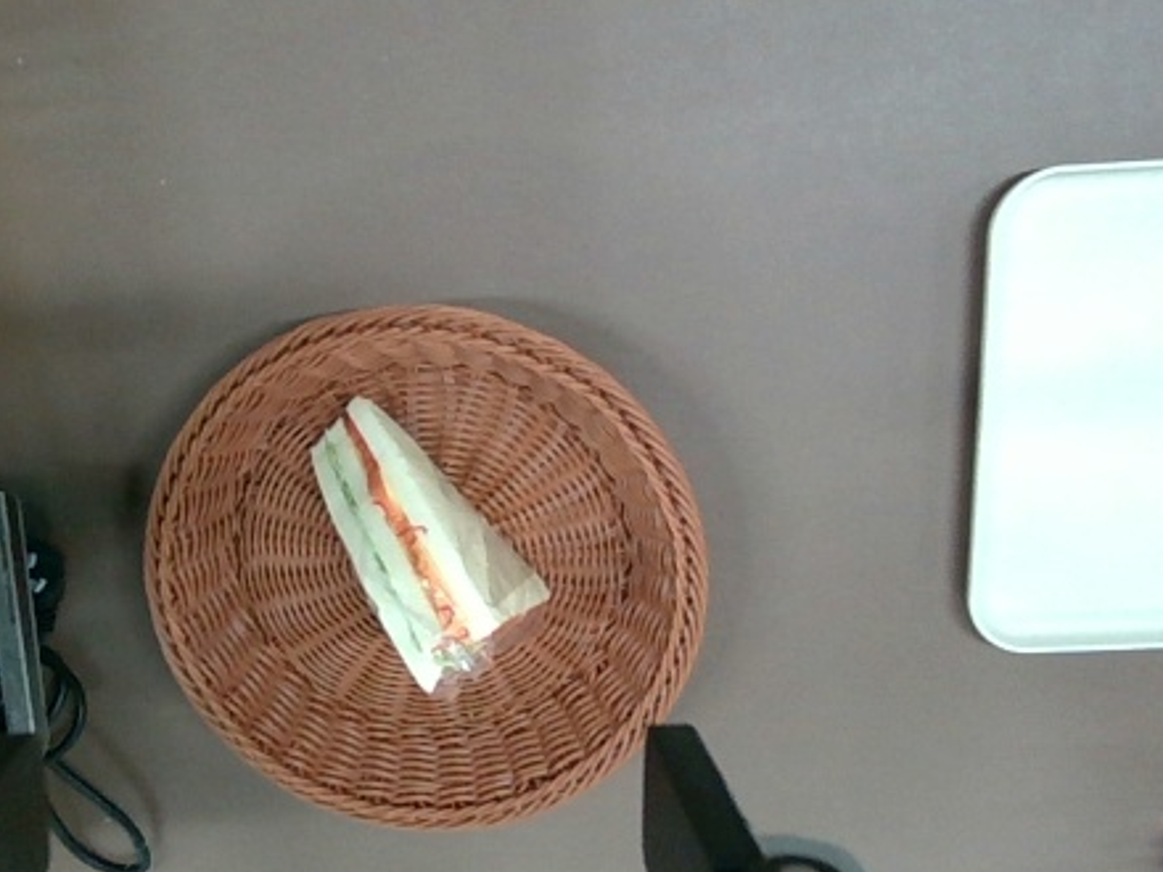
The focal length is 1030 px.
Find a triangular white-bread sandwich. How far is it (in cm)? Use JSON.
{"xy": [440, 574], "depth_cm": 47.0}
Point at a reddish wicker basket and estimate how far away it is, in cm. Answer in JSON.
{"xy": [270, 638], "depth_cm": 58.9}
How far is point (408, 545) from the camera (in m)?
0.48
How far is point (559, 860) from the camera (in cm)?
63.4
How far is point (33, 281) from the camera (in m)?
0.56
